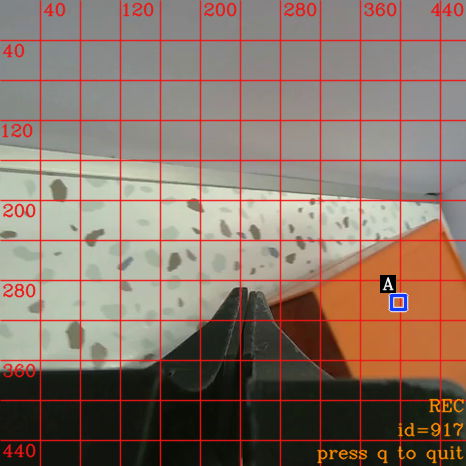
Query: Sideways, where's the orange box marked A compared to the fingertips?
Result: right: 11.3 centimetres
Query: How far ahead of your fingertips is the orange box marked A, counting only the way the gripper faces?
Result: approx. 8.1 centimetres
